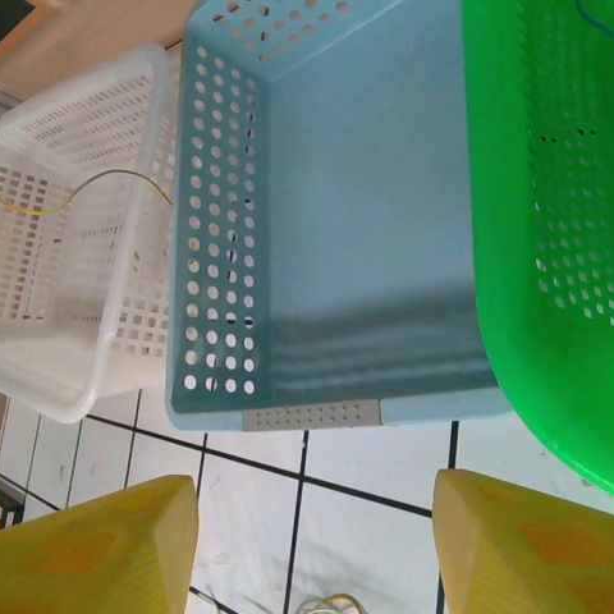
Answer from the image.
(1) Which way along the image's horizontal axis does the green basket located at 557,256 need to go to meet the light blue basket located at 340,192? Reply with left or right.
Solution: left
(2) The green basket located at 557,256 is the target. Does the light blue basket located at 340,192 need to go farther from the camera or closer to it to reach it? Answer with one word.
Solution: closer
